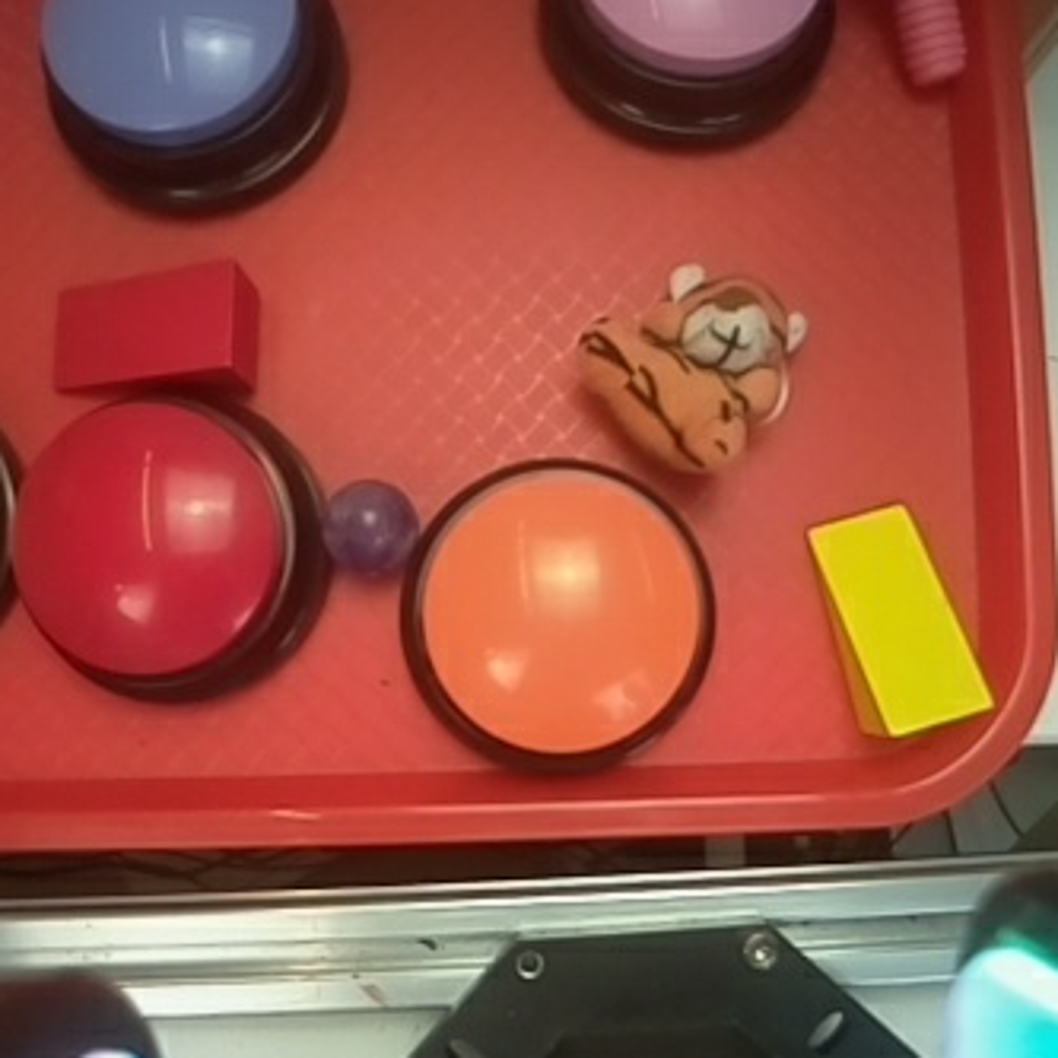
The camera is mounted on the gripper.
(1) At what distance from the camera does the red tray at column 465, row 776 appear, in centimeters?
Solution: Roughly 29.7 cm.
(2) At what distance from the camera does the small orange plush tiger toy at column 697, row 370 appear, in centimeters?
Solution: Roughly 27.7 cm.
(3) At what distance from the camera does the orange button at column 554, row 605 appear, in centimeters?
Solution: Roughly 27.1 cm.
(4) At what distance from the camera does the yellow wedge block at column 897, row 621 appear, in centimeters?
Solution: Roughly 28.7 cm.
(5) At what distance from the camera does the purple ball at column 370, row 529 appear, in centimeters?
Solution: Roughly 28.2 cm.
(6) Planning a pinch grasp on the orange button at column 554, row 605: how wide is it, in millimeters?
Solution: Roughly 81 mm.
